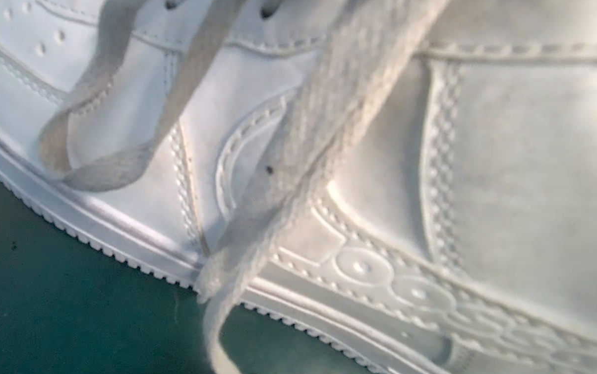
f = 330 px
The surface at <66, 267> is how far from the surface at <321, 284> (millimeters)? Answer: 85mm
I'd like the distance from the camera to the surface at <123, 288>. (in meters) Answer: 0.104m
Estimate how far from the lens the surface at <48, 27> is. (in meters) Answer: 0.082m
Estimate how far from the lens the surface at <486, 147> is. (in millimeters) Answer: 61mm
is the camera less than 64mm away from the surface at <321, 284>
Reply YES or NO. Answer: NO
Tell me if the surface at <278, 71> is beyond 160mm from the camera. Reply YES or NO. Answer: NO
